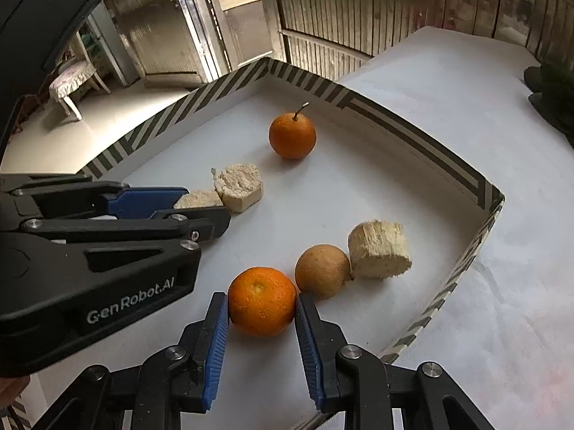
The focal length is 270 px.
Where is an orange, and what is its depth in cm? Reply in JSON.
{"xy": [260, 296], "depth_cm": 11.1}
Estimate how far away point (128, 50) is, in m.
1.68
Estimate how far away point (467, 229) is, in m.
0.13
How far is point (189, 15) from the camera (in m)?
1.22
